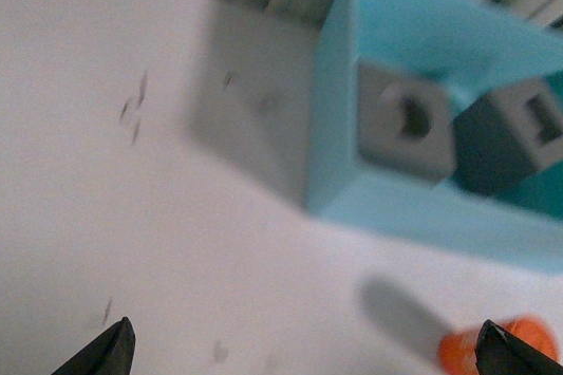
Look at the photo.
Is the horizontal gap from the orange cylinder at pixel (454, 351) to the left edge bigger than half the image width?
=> yes
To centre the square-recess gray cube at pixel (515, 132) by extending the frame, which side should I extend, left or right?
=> right
